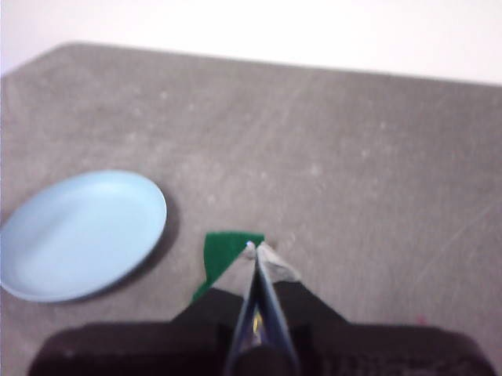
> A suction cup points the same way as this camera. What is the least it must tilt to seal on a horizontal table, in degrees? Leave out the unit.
47
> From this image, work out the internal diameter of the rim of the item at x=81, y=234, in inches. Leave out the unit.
7.7
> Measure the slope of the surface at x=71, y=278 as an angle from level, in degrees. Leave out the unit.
4
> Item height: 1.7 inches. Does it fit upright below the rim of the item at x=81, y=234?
no
